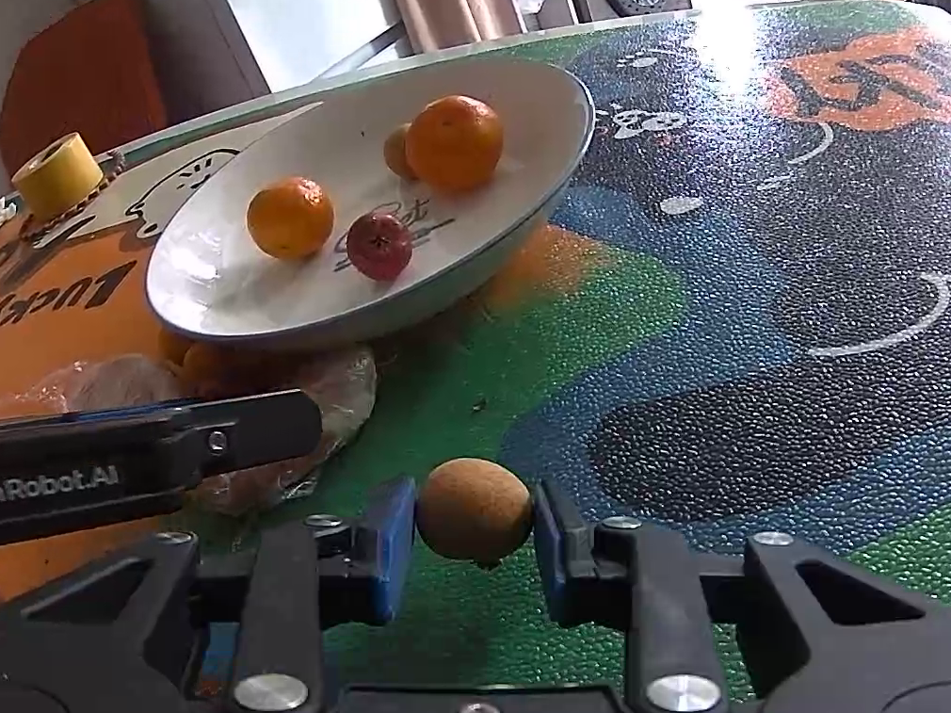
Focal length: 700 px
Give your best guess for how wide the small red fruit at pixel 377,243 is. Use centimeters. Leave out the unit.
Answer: 3
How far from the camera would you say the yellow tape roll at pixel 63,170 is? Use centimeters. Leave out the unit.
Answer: 54
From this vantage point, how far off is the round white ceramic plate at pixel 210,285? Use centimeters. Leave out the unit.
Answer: 30
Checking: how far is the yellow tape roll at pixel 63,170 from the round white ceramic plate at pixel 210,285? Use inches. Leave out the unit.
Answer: 15
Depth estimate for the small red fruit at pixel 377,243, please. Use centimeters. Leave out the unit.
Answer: 26
